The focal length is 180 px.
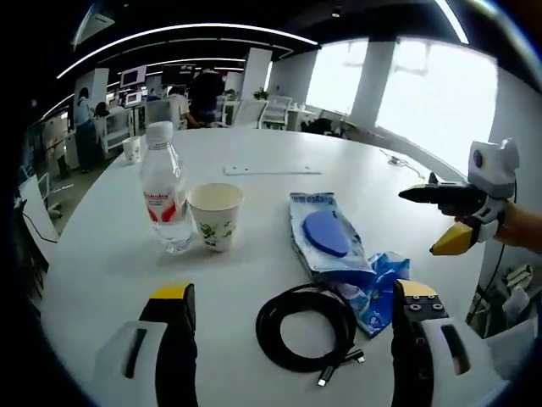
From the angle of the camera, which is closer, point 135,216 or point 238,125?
point 135,216

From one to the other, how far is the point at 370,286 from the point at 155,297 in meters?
0.253

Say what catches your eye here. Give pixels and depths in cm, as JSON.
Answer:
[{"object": "white strip", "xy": [271, 170], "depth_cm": 50.2}]

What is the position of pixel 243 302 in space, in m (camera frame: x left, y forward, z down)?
(0.053, 0.191, 0.113)

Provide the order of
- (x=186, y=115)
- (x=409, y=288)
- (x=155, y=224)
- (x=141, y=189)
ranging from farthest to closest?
(x=186, y=115), (x=141, y=189), (x=155, y=224), (x=409, y=288)

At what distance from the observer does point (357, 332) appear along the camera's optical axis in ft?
0.569

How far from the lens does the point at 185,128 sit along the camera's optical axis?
6.709 feet

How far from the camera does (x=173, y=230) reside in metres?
0.195

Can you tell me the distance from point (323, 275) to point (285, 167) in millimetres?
391

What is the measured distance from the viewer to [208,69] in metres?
1.710

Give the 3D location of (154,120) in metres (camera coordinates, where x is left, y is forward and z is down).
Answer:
(1.797, 1.710, -1.188)

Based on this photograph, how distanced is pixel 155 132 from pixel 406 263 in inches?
15.03

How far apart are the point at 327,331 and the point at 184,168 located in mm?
499

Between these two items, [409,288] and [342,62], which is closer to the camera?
[409,288]

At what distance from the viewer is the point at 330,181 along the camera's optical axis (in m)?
0.523

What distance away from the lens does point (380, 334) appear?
17.1cm

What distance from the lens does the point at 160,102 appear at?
1589 millimetres

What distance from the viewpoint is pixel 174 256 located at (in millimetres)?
216
